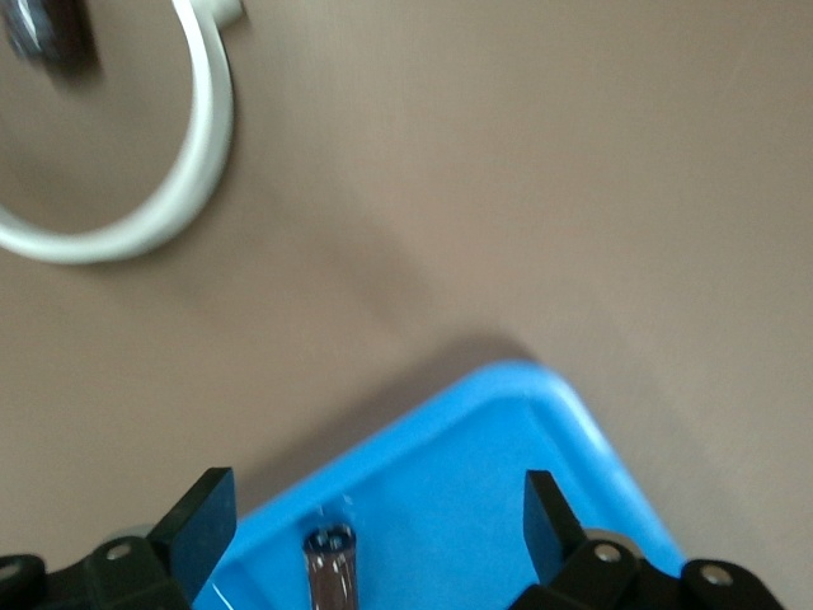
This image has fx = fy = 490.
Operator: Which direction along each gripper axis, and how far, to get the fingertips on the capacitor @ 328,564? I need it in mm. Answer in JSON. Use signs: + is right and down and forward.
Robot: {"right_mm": -33, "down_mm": 80, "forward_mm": 88}
